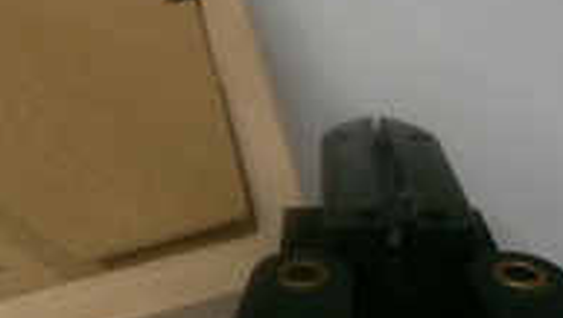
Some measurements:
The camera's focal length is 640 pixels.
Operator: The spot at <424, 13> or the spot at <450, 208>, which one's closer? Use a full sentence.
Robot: Of the spot at <424, 13> and the spot at <450, 208>, the one nearer the lens is the spot at <450, 208>.
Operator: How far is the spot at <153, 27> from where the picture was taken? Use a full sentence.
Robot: The depth at the spot at <153, 27> is 0.133 m.
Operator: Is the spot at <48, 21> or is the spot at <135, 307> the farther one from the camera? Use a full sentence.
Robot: Out of the spot at <48, 21> and the spot at <135, 307>, the one further from the camera is the spot at <48, 21>.
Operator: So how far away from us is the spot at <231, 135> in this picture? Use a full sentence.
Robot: Looking through the camera, the spot at <231, 135> is about 0.121 m away.
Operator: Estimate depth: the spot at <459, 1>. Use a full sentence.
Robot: In this image, the depth of the spot at <459, 1> is roughly 0.168 m.
